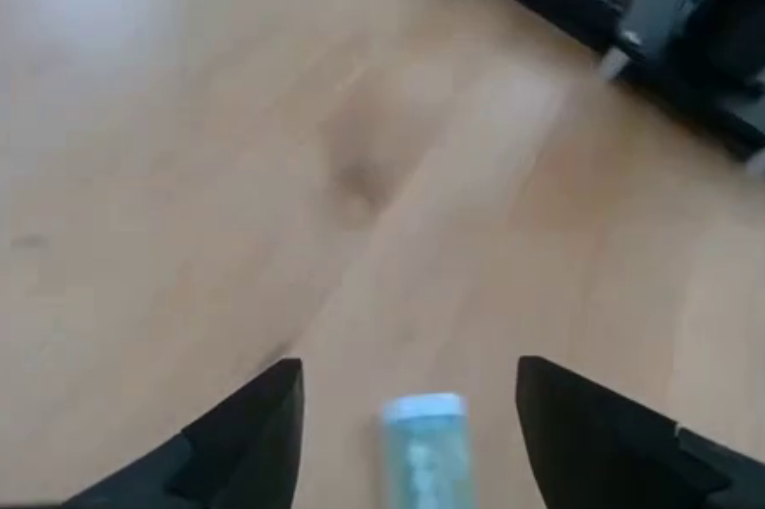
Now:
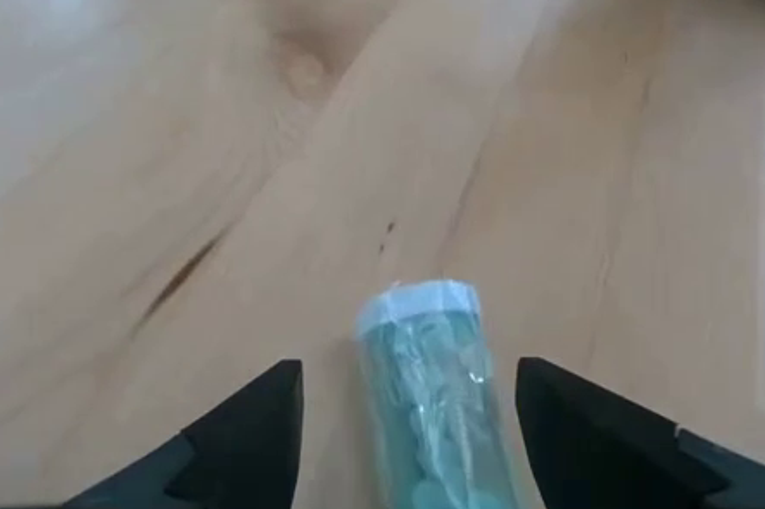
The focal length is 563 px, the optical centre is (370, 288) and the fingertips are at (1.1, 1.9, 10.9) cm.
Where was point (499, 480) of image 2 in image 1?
out of view
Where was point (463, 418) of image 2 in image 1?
[449, 489]
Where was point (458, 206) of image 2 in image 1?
[459, 320]
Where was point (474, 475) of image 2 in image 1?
out of view
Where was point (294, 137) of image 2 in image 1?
[347, 260]
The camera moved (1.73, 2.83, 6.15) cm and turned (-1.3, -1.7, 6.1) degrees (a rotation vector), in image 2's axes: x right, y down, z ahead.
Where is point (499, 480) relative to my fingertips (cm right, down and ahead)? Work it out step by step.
Same point in image 1: out of view, so can't triangulate
Depth by eye ≈ 11.2 cm
Right of the camera = (x − centre x) × depth ÷ focal length = (499 − 370) × 11.2 ÷ 563 = 2.6 cm
Down from the camera = (y − centre y) × depth ÷ focal length = (480 − 288) × 11.2 ÷ 563 = 3.8 cm
Offset = (right, down, depth) − fingertips = (2.6, 3.8, 11.2) − (1.1, 1.9, 10.9) = (1.5, 1.9, 0.3) cm
Is that point where the fingertips would close? no
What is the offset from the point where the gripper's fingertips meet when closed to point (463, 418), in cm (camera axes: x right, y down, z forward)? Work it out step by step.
Same point in image 1: (449, 489)
Lens distortion: small
Without the rotation = (449, 489) rotated by (1.3, 1.7, -6.1) degrees = (486, 465)
Parallax in y = 465 − 418 = 47 px
Pixels from centre = 465 − 288 = 177 px
Depth = (focal length × move down − pixels from centre × move ahead) ÷ parallax = (563 × 2.83 − 177 × 6.15) ÷ 47 = (1593.29 − 1088.55) ÷ 47 = 504.74 ÷ 47 = 10.7 cm
Right of the camera = (x − centre x) × depth ÷ focal length = (463 − 370) × 10.7 ÷ 563 = 1.8 cm
Down from the camera = (y − centre y) × depth ÷ focal length = (418 − 288) × 10.7 ÷ 563 = 2.5 cm
Offset = (right, down, depth) − fingertips = (1.8, 2.5, 10.7) − (1.1, 1.9, 10.9) = (0.7, 0.6, -0.2) cm
Is that point where the fingertips would close? yes
